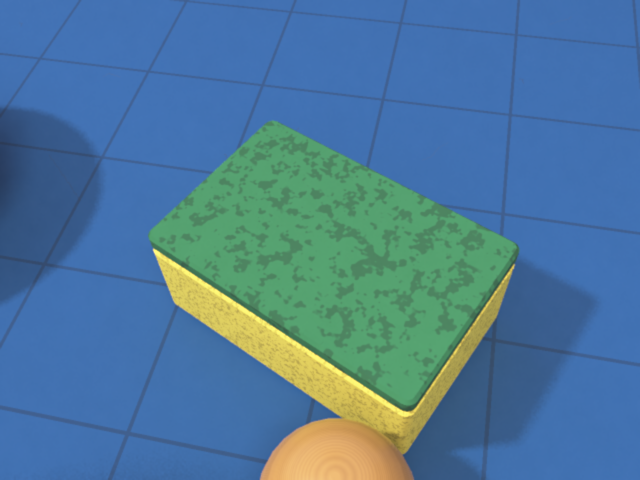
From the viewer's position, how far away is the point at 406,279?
7.31 inches

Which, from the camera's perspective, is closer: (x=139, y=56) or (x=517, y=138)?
(x=517, y=138)

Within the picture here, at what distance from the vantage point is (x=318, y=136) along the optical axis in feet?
0.893

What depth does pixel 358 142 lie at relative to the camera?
0.269 meters

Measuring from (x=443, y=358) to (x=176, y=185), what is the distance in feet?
0.434

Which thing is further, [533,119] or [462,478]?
[533,119]

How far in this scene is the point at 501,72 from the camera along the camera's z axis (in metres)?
0.291

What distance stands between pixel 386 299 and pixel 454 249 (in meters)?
0.025

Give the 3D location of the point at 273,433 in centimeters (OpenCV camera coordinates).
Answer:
(-1.4, 5.7, 20.1)

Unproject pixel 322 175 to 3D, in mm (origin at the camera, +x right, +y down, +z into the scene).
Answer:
(1, -20, 209)

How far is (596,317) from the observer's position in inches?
8.67

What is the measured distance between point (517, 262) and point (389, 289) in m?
0.070

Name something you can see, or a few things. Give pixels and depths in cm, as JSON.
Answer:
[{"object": "sponge", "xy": [335, 277], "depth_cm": 18.7}]

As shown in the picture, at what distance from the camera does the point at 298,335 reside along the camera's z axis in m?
0.177

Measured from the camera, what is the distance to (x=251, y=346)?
0.207 m

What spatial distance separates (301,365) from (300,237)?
0.118 ft

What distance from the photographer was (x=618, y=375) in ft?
0.683

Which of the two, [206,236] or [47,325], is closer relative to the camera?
[206,236]
